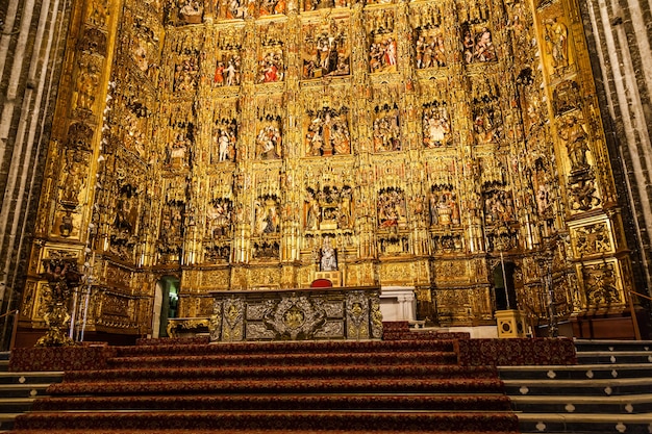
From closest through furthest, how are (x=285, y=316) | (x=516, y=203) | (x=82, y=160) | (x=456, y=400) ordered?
(x=456, y=400)
(x=285, y=316)
(x=82, y=160)
(x=516, y=203)

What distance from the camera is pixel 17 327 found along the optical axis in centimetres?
872

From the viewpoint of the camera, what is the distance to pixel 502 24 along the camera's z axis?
44.9ft

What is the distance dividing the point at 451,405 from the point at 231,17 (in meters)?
15.0

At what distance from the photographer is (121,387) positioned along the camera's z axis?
5.62 m

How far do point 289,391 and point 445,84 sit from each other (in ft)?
37.6

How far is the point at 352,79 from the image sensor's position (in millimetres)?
14484

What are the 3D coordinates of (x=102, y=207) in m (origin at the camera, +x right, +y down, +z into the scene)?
(-5.79, -0.24, 11.59)

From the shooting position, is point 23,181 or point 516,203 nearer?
point 23,181

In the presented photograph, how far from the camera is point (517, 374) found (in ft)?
17.6

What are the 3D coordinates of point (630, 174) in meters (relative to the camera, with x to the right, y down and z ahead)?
(5.87, -0.82, 8.61)

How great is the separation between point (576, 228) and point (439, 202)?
14.9 feet

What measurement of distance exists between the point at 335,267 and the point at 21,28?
9.20 metres

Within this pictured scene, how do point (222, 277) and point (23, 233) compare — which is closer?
point (23, 233)

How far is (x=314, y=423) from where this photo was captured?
477 cm

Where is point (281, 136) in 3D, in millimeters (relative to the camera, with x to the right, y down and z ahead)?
(-1434, -2599, 14484)

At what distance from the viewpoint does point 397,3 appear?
1495 cm

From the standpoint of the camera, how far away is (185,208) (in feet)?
46.9

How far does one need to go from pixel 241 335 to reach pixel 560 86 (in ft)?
28.0

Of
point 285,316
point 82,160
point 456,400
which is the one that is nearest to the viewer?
point 456,400

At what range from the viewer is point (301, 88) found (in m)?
14.7

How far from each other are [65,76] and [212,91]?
5.16m

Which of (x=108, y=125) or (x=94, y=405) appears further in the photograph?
(x=108, y=125)
